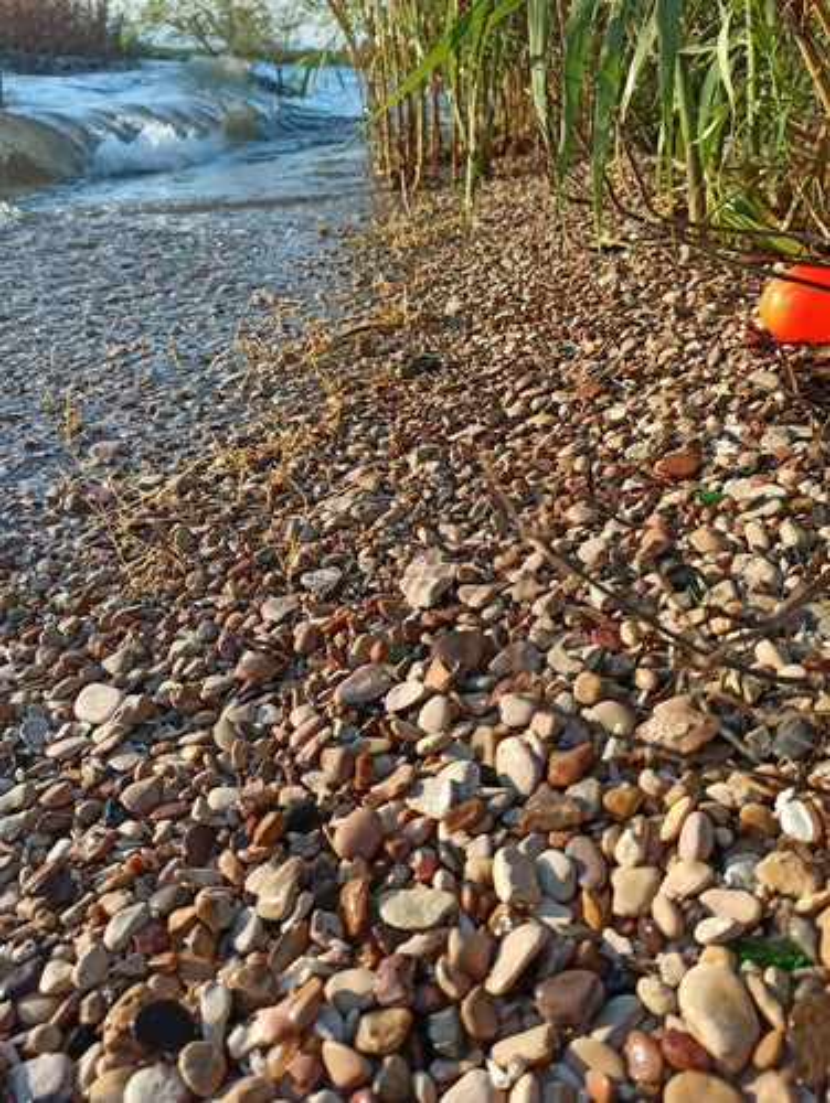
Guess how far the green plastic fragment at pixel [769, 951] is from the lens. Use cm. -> 60.1 centimetres.
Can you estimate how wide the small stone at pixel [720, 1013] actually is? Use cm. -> 2.6 centimetres.
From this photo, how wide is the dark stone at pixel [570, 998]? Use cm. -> 2.1 centimetres.
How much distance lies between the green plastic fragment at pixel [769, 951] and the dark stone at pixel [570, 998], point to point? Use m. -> 0.082 metres.
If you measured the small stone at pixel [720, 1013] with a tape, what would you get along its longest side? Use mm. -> 42 millimetres.
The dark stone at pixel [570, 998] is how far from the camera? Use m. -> 0.598 metres.
